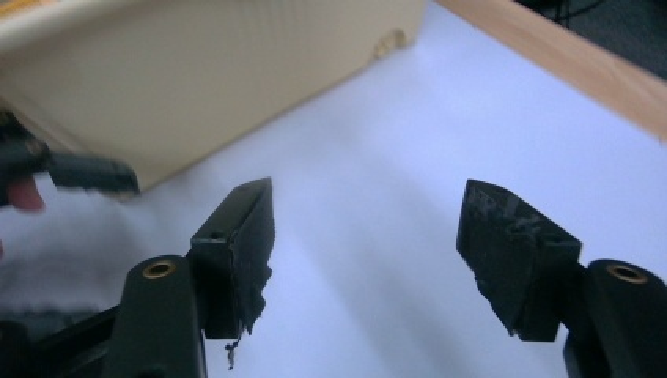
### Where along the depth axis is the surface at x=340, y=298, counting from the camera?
Roughly 9.3 in from the viewpoint.

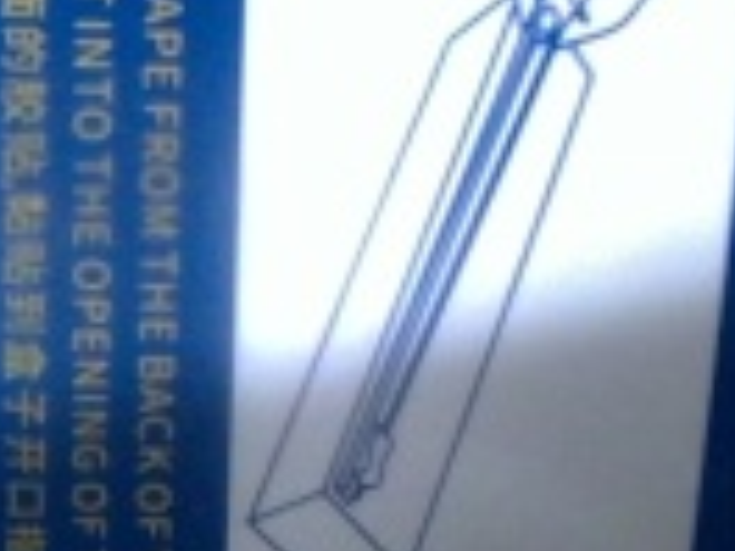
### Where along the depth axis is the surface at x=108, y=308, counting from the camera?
Roughly 2.6 in from the viewpoint.

